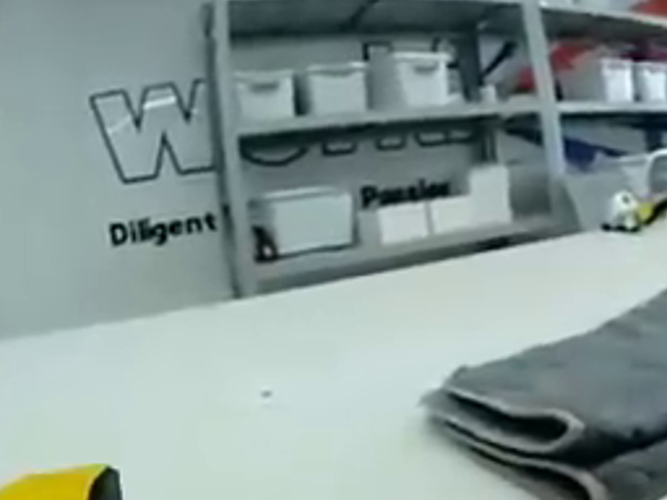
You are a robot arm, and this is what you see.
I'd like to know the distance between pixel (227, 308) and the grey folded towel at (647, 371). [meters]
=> 0.749 meters
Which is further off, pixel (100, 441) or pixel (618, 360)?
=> pixel (100, 441)
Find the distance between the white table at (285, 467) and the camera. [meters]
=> 0.307 meters
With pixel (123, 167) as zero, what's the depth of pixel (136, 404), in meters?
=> -2.051 meters
